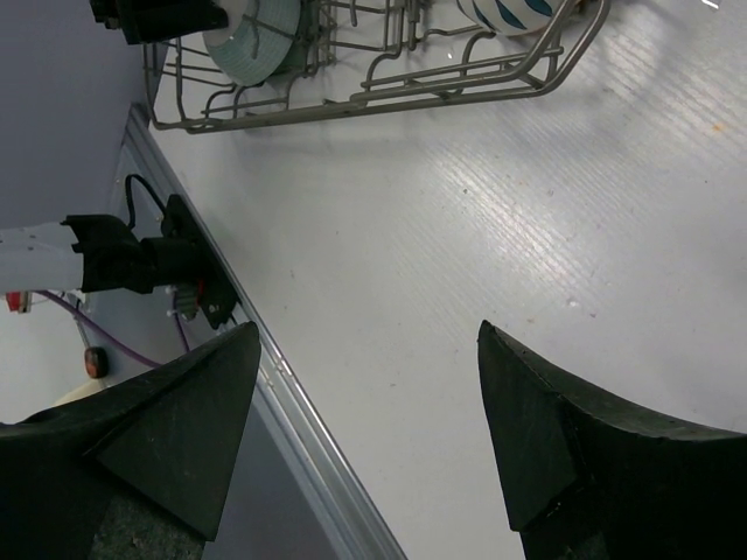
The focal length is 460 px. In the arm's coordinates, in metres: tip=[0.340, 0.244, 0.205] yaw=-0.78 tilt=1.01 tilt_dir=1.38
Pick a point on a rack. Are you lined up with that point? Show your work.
Rack: pixel (320, 46)
Going straight down, the gripper lands at: (580, 285)
Error right in the image ~ -0.237 m
Error up in the image ~ 0.206 m
Image right, in the arm's axes = (cos(yaw), sin(yaw)) = (cos(-0.78), sin(-0.78)) = (0.711, -0.703)
Image up, in the arm's axes = (-sin(yaw), cos(yaw)) = (0.703, 0.711)
Move = error right * image right + error up * image up = -0.237 * (0.711, -0.703) + 0.206 * (0.703, 0.711) = (-0.024, 0.313) m
Target = tip + move = (0.340, 0.244) + (-0.024, 0.313) = (0.316, 0.557) m
Distance to move = sqrt((-0.024)**2 + 0.313**2) = 0.314 m
Lined up (within 0.02 m)? 0.314 >= 0.02, so no
